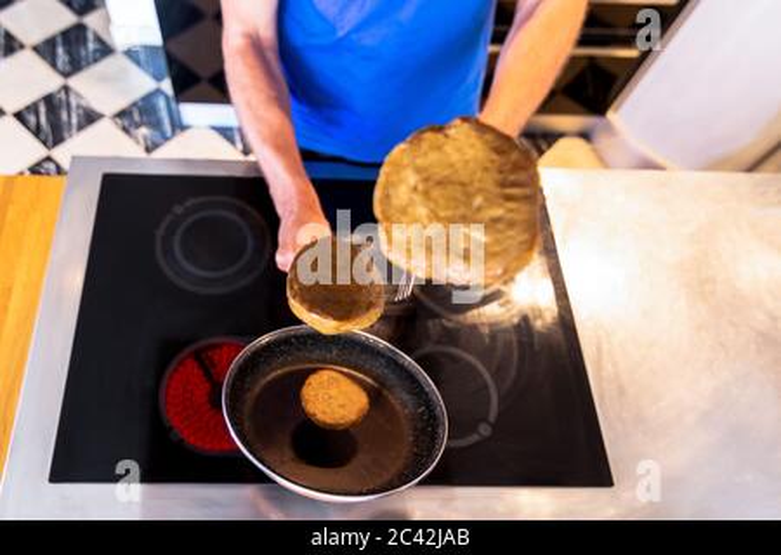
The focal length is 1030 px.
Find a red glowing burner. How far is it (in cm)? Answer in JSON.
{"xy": [200, 396], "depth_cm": 112.0}
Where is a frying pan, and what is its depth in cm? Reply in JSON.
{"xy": [334, 451], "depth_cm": 108.2}
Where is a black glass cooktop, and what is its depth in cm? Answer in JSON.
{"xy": [236, 300], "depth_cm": 120.3}
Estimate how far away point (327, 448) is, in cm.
108.3
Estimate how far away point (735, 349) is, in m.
1.26
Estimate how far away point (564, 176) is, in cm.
137.8
